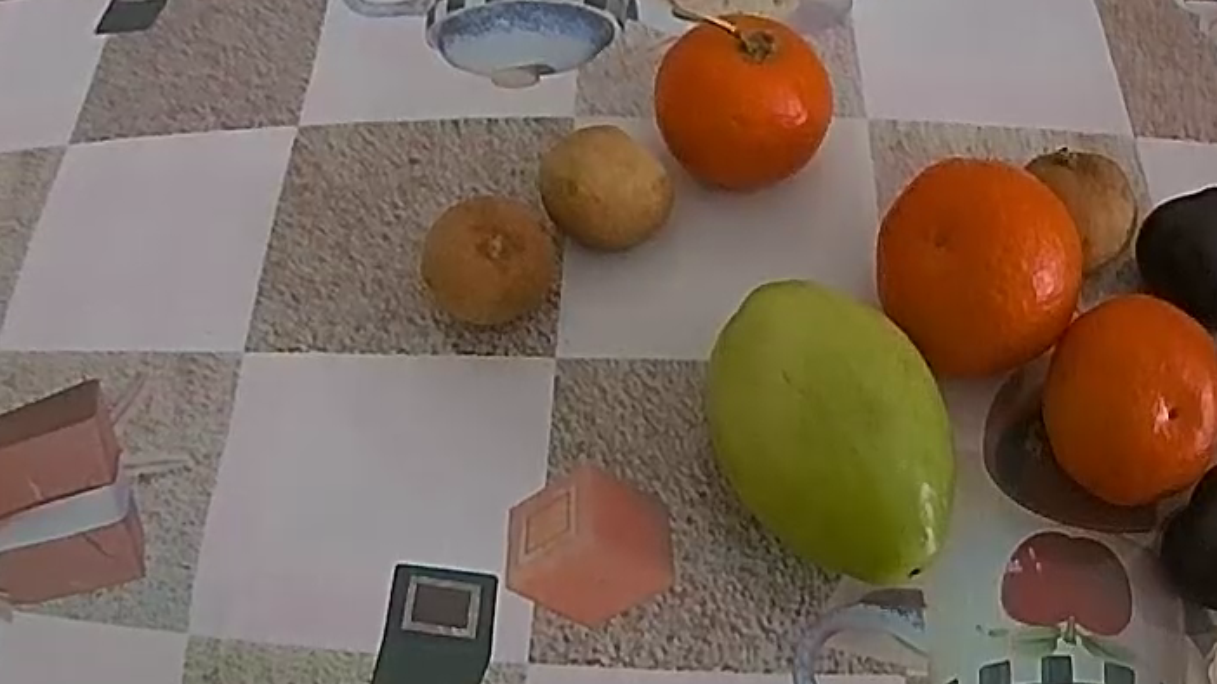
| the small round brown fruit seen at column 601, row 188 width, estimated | 2.4 cm |
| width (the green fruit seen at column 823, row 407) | 4.9 cm |
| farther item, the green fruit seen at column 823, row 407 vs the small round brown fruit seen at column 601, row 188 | the small round brown fruit |
